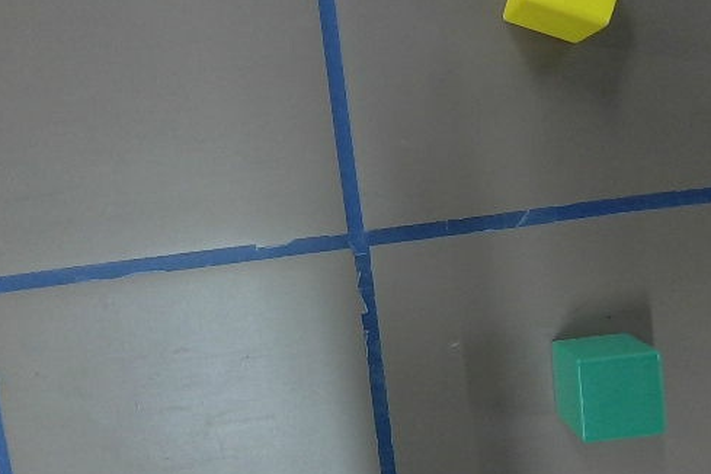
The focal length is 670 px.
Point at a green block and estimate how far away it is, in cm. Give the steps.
Position in the image: (607, 377)
Edges: (554, 393), (661, 382)
Span in pixels = sqrt((661 - 554)**2 + (393 - 382)**2) = 108 px
True span ~ 6.5 cm
Depth = focal length * true span / span in pixels = 670 * 6.5 / 108 = 40.3 cm
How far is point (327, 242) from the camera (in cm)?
42.2
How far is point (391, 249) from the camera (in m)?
0.42
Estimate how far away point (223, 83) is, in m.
0.41
